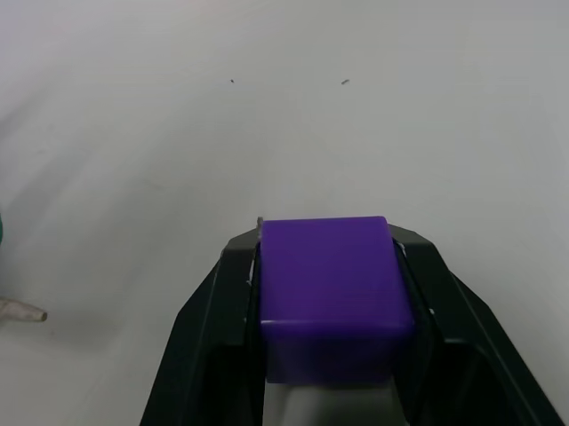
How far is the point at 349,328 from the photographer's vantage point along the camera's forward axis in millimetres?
62

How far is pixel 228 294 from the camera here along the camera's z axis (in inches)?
2.47

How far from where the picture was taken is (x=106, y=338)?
90mm

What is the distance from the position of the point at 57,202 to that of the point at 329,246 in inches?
4.47

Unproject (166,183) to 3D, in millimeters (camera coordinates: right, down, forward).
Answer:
(-44, -10, 131)

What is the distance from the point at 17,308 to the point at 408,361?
0.104 m

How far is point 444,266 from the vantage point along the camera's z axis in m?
0.068

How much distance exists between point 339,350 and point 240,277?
0.076 ft

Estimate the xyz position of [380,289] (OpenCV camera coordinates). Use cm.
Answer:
(1.8, 1.5, 6.6)

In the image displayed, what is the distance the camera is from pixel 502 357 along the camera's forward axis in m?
0.056

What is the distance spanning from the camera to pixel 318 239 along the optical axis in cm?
7.6

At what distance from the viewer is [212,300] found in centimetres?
6.2

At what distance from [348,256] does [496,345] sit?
0.030 metres

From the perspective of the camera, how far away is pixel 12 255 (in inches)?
4.61

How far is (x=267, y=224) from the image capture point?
80 millimetres

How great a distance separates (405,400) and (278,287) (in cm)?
3.3

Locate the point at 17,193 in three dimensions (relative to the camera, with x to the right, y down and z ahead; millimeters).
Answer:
(-108, -7, 139)
